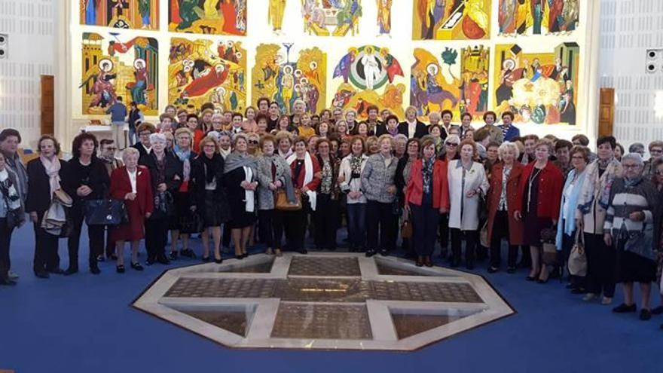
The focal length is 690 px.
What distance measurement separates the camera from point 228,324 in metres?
7.06

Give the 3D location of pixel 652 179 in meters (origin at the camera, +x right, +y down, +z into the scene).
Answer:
(3.78, -0.08, 8.15)

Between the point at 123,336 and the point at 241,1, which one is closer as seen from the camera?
the point at 123,336

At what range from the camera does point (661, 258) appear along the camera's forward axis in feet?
23.8

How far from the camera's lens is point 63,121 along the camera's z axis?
61.7 feet

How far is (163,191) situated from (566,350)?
5661 millimetres

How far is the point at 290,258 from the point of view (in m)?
10.2

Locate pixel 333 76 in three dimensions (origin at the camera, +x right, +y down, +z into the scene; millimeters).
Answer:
(58, -3364, 21125)

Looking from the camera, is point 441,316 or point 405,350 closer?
point 405,350

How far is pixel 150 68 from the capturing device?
1950 cm

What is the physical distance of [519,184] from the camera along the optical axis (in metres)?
9.39

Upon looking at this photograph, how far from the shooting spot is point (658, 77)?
701 inches

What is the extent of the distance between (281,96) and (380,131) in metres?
8.03

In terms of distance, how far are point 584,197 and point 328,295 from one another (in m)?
3.23

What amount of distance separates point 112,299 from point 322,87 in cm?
1410

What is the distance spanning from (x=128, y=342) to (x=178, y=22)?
590 inches

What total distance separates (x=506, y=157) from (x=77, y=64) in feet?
44.0

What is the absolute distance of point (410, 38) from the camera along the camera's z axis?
2102cm

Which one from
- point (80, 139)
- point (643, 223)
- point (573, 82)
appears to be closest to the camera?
point (643, 223)

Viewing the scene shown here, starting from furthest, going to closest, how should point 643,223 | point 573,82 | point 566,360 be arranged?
point 573,82 → point 643,223 → point 566,360

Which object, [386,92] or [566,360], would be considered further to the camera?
[386,92]

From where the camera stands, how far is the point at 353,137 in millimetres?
10797

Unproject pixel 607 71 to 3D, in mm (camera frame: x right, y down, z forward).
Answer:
(7394, -3087, 18500)
